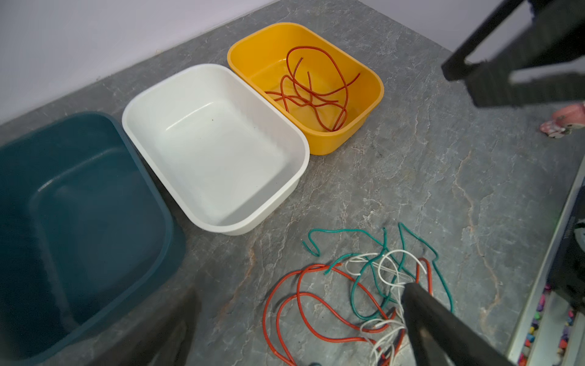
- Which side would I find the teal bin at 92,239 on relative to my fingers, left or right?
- That's left.
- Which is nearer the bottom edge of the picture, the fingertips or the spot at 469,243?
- The fingertips are nearer the bottom of the picture than the spot at 469,243.
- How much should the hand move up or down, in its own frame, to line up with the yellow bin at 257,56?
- It's 108 mm up.
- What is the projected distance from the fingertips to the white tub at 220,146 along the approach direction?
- About 259 mm.
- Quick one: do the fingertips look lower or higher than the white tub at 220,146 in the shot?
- In the shot, the fingertips appear lower than the white tub at 220,146.
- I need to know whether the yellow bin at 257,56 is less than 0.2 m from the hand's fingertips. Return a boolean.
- false
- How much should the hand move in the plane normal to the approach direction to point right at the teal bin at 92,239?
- It's 256 mm left and 92 mm down in the gripper's frame.
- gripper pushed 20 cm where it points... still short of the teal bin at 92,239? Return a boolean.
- false
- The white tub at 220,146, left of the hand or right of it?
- Should be left.
